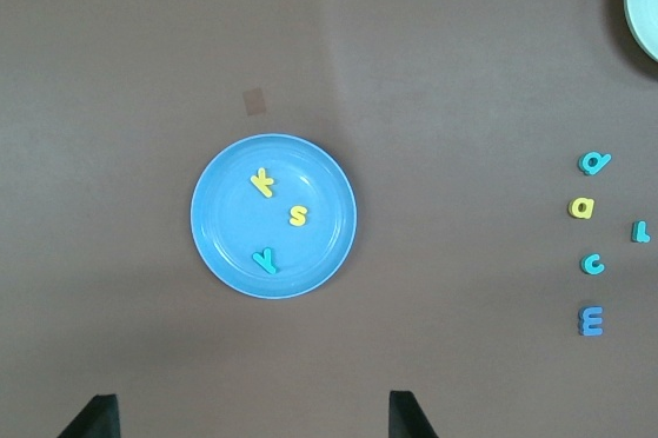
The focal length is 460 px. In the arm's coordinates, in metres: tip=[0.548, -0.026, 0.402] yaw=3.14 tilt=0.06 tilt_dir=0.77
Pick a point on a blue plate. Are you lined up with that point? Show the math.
Blue plate: at (274, 240)
Going straight down, the gripper lands at: (290, 237)
Offset right in the image ≈ -0.020 m
Offset up in the image ≈ -0.003 m
Image right, in the arm's axes = (cos(yaw), sin(yaw)) = (cos(3.14), sin(3.14)) = (-1.000, 0.002)
Image up, in the arm's axes = (-sin(yaw), cos(yaw)) = (-0.002, -1.000)
Move = offset right × image right + offset up × image up = -0.020 × (-1.000, 0.002) + (-0.003) × (-0.002, -1.000) = (0.020, 0.003) m
Target = tip + move = (0.548, -0.026) + (0.020, 0.003) = (0.568, -0.023) m
Distance to move = √(0.020² + 0.003²) = 0.02022 m
Lined up (within 0.02 m)? 0.02022 ≥ 0.02, so no
